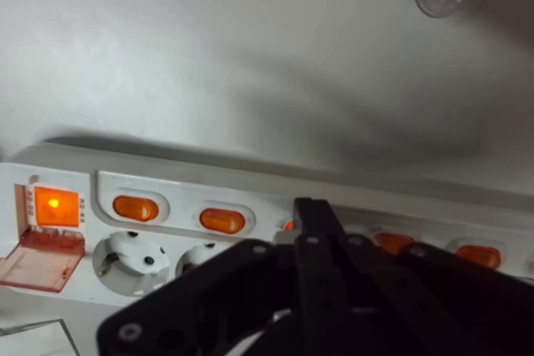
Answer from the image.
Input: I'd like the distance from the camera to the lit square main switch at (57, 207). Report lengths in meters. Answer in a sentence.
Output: The lit square main switch at (57, 207) lies at roughly 0.187 metres from the camera.
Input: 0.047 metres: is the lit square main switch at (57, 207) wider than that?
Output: no
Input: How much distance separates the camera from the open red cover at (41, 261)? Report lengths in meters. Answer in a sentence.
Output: The distance between the lens and the open red cover at (41, 261) is 0.182 metres.
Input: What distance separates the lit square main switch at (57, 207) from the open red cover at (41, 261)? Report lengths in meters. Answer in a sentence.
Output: Measured point to point, the lit square main switch at (57, 207) and the open red cover at (41, 261) are 0.026 metres apart.
